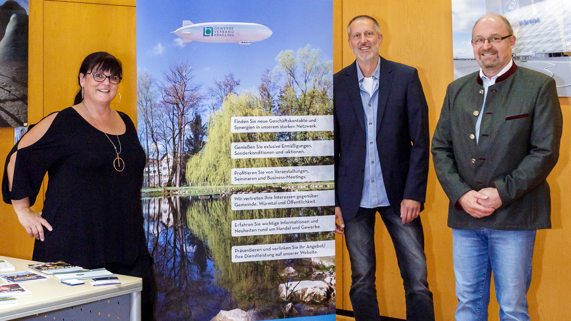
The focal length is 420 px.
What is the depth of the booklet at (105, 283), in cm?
159.3
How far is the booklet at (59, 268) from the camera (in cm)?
181.9
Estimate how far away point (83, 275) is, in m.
1.694
